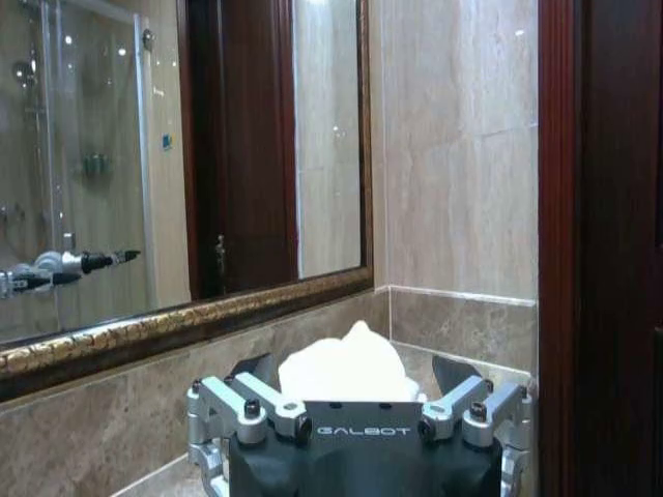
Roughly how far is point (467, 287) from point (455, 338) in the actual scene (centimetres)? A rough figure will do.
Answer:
approximately 10 centimetres
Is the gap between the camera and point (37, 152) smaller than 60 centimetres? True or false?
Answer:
false
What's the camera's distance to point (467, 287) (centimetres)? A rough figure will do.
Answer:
approximately 83 centimetres
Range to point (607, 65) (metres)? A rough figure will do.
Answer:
approximately 0.72 metres
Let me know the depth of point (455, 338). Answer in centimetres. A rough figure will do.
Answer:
approximately 84 centimetres
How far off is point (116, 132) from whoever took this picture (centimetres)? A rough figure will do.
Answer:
approximately 202 centimetres
